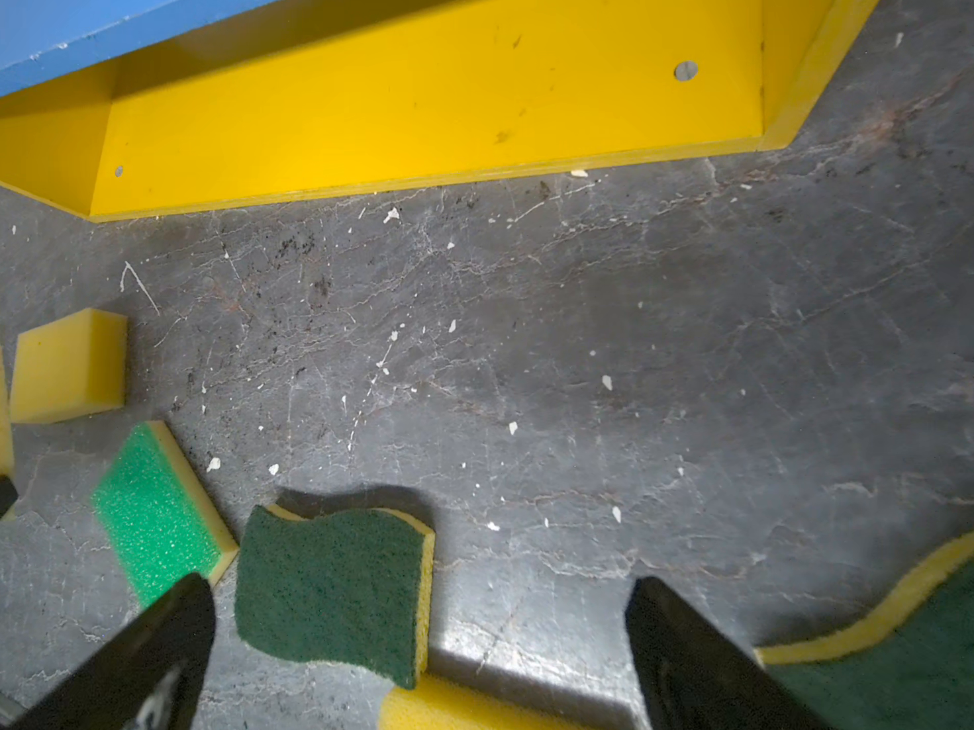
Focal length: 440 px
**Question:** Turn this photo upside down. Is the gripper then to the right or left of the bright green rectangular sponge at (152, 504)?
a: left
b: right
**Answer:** a: left

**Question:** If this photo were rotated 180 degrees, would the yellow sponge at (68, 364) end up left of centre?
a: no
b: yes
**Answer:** a: no

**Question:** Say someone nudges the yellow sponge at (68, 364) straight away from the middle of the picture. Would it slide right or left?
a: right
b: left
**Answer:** b: left

